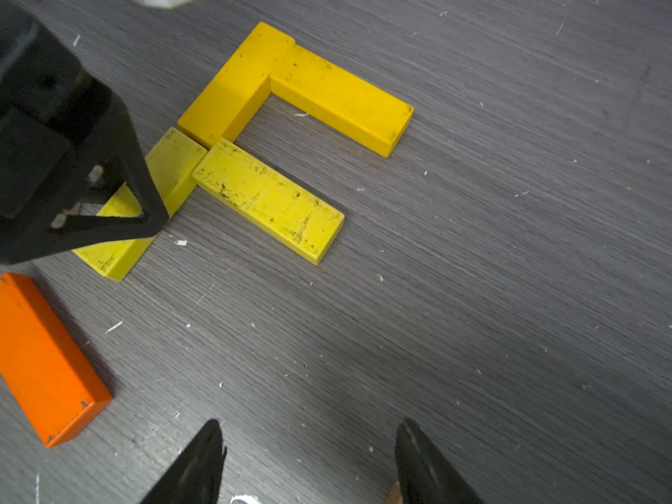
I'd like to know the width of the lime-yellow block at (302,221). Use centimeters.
That'd be about 3.1 centimeters.

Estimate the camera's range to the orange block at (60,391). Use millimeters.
Somewhere near 145 millimeters.

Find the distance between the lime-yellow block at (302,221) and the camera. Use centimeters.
Approximately 16.4 centimeters.

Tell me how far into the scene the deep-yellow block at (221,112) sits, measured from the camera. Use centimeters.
18.5 centimeters.

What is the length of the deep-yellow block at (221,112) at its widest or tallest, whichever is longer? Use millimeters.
That's around 92 millimeters.

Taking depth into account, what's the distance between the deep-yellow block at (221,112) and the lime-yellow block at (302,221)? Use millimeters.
Best guess: 87 millimeters.

